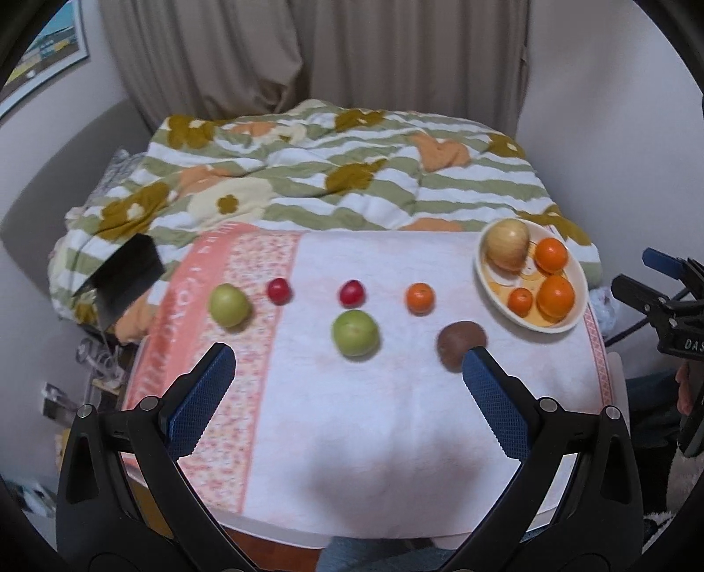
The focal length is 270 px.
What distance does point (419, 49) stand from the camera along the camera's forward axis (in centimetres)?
94.2

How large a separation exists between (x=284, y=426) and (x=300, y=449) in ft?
0.103

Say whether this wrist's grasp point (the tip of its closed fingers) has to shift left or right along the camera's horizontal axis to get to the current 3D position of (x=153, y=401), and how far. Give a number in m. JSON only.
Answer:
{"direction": "left", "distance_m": 0.062}

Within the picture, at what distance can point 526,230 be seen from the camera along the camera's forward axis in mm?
311

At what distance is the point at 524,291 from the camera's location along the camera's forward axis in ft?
0.972

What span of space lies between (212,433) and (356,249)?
319 millimetres

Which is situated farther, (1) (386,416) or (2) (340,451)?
(1) (386,416)

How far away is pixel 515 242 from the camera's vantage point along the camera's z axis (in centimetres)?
30.4

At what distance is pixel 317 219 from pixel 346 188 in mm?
146

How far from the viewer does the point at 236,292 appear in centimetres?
31.1

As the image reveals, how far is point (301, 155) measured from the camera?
85.4 centimetres

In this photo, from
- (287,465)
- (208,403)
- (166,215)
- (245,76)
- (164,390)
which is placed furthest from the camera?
(245,76)

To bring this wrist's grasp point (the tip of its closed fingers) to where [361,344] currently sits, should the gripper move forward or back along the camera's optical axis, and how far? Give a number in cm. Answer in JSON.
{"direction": "forward", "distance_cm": 14.5}

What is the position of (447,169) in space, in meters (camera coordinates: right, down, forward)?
(0.327, -0.338, 0.837)

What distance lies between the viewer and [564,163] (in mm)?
771

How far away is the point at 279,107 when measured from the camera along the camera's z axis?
46.03 inches

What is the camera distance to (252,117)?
1.145 m

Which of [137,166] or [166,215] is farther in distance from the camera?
[137,166]

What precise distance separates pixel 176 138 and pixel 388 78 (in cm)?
103.6

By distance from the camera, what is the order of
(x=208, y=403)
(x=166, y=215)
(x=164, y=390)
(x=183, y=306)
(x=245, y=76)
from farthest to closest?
1. (x=245, y=76)
2. (x=166, y=215)
3. (x=183, y=306)
4. (x=164, y=390)
5. (x=208, y=403)

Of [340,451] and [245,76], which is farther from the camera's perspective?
[245,76]

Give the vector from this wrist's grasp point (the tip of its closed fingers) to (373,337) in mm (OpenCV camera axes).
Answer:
(25, 38, 151)

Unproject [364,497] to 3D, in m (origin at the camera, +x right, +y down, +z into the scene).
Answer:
(0.014, 0.232, 0.203)

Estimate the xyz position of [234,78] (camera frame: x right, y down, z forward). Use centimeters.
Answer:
(-56.8, -93.2, 99.0)

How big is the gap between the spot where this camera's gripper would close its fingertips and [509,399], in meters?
0.081

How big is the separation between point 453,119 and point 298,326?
124.4 cm

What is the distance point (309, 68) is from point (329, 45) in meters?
0.157
